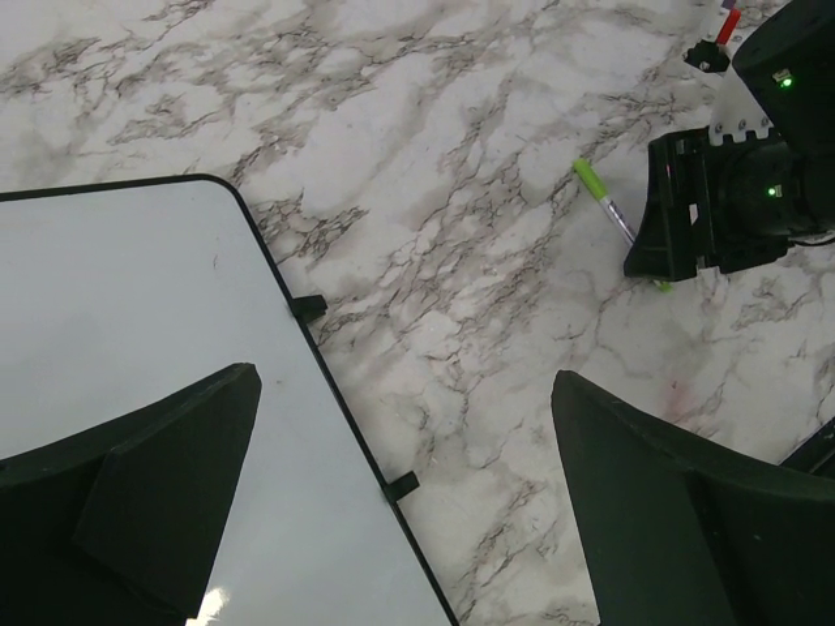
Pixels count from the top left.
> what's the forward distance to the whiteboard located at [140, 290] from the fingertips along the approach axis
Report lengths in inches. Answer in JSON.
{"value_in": 5.5}
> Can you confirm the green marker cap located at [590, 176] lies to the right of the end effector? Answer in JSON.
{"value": true}
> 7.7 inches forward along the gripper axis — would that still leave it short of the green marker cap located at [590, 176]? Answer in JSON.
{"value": true}
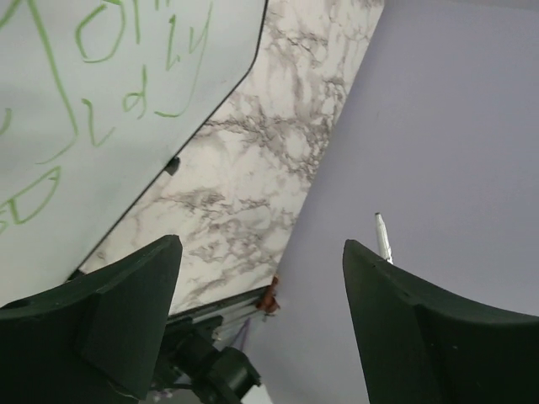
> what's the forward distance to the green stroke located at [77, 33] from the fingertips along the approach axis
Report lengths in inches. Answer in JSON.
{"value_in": 3.2}
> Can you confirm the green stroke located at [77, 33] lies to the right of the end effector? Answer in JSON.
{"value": false}
